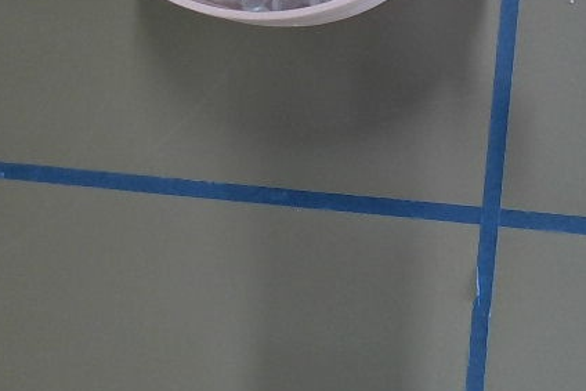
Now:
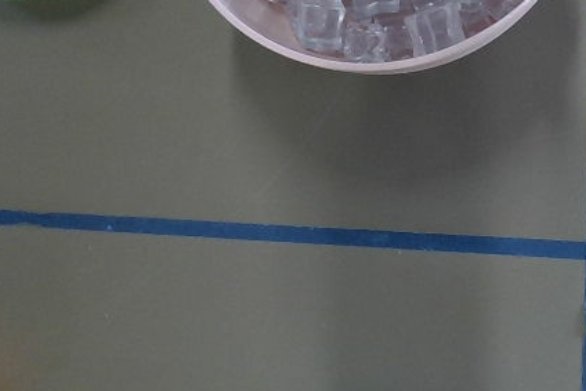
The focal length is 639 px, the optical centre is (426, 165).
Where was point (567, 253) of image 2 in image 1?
[462, 217]
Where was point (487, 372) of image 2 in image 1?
[377, 331]
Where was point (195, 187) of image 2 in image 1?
[92, 136]
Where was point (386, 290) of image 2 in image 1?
[282, 248]
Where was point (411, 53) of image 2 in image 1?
[308, 6]
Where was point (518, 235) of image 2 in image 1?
[416, 198]
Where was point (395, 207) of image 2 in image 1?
[295, 166]
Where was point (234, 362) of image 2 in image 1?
[125, 315]
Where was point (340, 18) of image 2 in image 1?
out of view
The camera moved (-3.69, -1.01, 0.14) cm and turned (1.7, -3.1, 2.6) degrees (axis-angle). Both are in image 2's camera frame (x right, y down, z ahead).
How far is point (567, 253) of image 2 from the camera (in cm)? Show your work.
In image 1: (462, 217)
Lens distortion: small
Corrected for the turn = (462, 217) rotated by (-1.7, 3.1, -2.6) degrees = (500, 234)
Shift in x = 500 - 567 = -67 px
Pixels from centre = 500 - 426 = 74 px
Depth = (focal length * move right - pixels from centre * move ahead) / shift = (639 * (-3.69) - 74 * 0.14) / (-67) = (-2357.91 - 10.36) / (-67) = -2368.27 / (-67) = 35.3 cm
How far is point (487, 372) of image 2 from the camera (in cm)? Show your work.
In image 1: (377, 331)
Lens distortion: small
Corrected for the turn = (377, 331) rotated by (-1.7, 3.1, -2.6) degrees = (419, 352)
Shift in x = 419 - 487 = -68 px
Pixels from centre = 419 - 426 = -7 px
Depth = (focal length * move right - pixels from centre * move ahead) / shift = (639 * (-3.69) - (-7) * 0.14) / (-68) = (-2357.91 - (-0.98)) / (-68) = -2356.93 / (-68) = 34.7 cm
